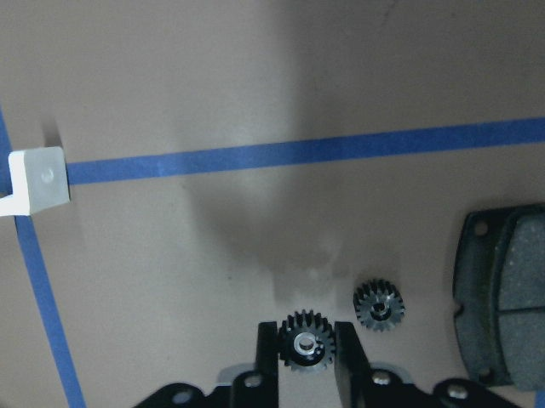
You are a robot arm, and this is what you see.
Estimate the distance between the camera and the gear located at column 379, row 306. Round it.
approximately 18 cm
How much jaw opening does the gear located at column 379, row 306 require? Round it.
approximately 2 cm
